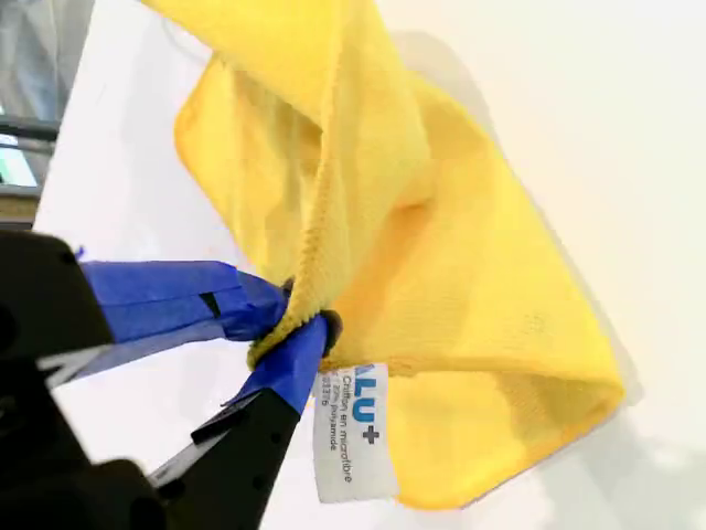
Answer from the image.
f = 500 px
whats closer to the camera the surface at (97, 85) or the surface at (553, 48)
The surface at (553, 48).
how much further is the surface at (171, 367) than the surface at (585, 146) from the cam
8.4 inches.
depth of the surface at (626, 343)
8.6 inches.
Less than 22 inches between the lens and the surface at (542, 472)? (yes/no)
Yes.
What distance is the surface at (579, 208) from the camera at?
9.2 inches.
